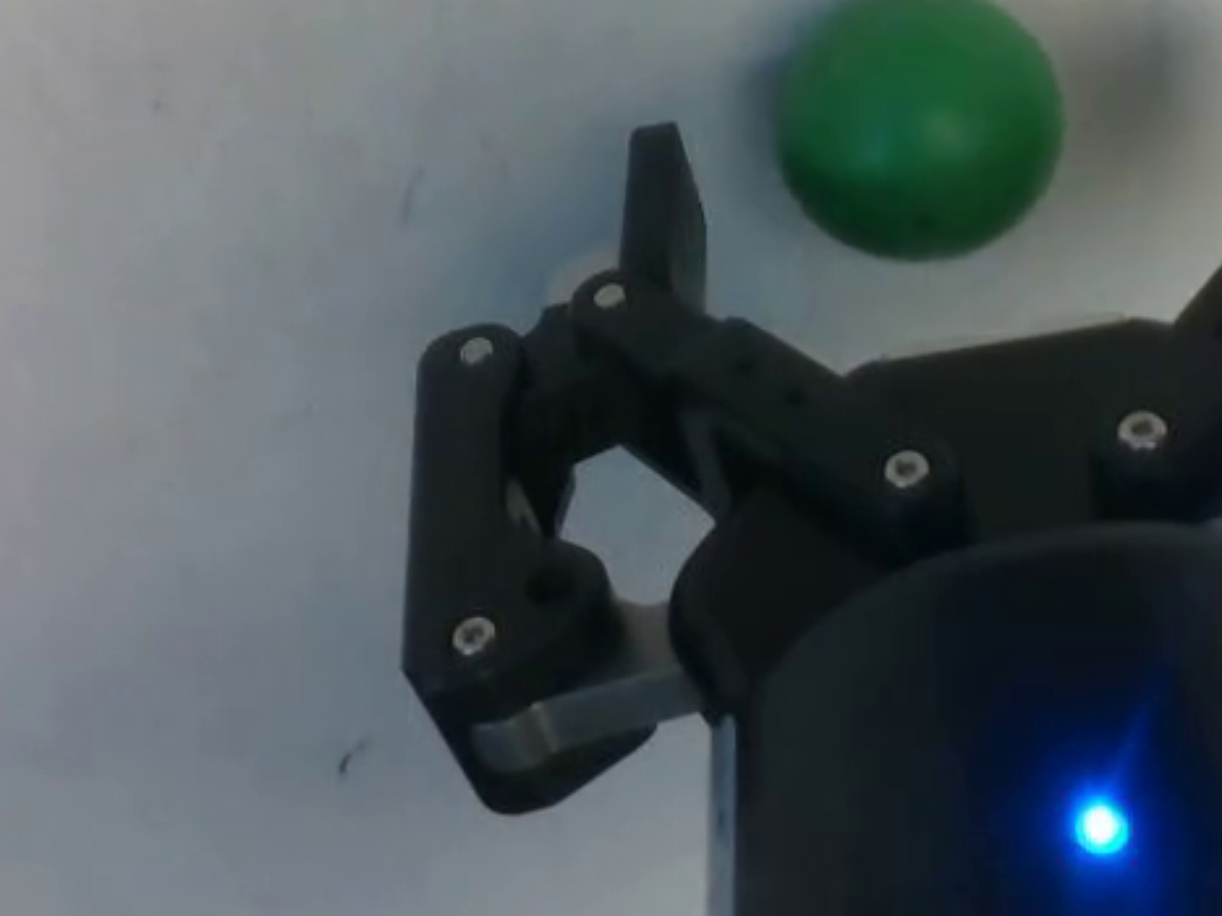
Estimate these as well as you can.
> I'm about to grab the small green ball at (922, 105). How wide is it?
roughly 1.6 inches
> How far from the camera would you say the small green ball at (922, 105) is?
The depth is 9.0 inches.
